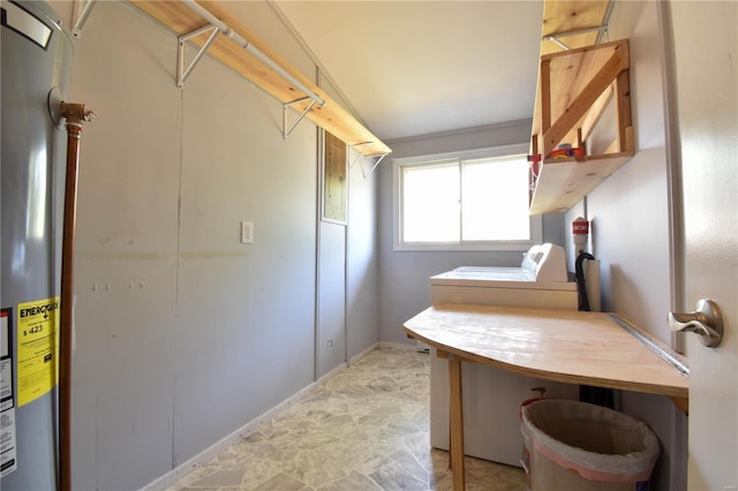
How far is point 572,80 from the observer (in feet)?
4.76

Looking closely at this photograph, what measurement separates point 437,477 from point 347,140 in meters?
2.49

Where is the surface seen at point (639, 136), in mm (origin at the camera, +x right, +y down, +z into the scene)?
(970, -391, 1111)

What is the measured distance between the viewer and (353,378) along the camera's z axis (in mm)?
2762

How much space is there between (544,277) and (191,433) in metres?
1.99

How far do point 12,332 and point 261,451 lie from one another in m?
1.45

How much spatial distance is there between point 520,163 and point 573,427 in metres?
2.73

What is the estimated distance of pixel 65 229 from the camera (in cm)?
79

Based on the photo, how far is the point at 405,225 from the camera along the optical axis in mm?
3783

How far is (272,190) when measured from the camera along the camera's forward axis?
2.14m

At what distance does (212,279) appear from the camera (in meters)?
1.69

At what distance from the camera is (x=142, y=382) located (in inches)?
53.3

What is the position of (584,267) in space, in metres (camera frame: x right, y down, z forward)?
(1.15, 0.12, 1.66)

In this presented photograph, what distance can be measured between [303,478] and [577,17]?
244 centimetres

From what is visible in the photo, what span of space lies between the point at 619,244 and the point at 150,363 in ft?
7.06

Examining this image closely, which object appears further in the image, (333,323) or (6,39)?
(333,323)

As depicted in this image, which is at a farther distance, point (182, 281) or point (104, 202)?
point (182, 281)

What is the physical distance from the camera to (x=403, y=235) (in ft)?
12.4

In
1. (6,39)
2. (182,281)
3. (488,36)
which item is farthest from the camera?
(488,36)

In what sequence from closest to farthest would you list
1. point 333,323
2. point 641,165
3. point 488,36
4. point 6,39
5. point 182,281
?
point 6,39 → point 641,165 → point 182,281 → point 488,36 → point 333,323

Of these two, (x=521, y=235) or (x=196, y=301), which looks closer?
(x=196, y=301)

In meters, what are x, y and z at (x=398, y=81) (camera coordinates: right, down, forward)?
(0.26, -1.44, 2.71)

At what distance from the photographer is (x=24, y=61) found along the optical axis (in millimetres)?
669
